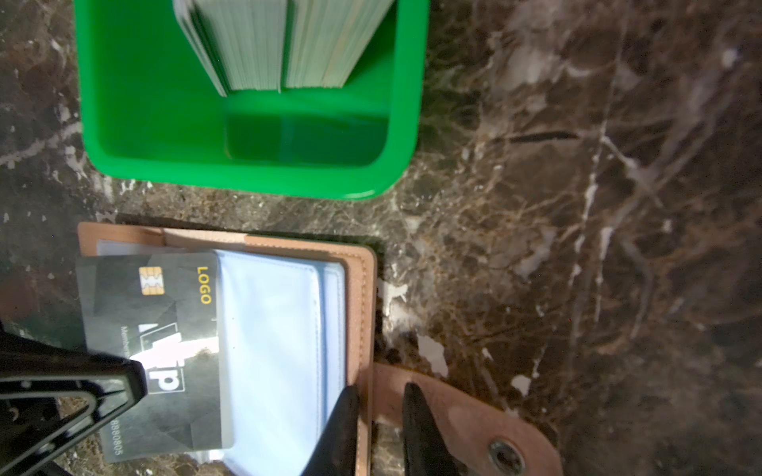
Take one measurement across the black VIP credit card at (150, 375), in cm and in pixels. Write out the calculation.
Actual size ≈ 8.7 cm
Endpoints: (146, 255), (154, 454)
Size in the image = √((154 − 146)² + (454 − 255)²) = 199 px
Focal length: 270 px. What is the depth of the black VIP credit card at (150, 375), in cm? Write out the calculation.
Distance from the camera = focal length × actual size ÷ size in the image = 270 × 8.7 ÷ 199 = 11.8 cm
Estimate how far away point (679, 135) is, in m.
0.067
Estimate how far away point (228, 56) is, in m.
0.075
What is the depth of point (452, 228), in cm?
8.6
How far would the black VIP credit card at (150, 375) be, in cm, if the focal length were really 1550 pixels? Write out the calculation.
Distance from the camera = focal length × actual size ÷ size in the image = 1550 × 8.7 ÷ 199 = 67.8 cm
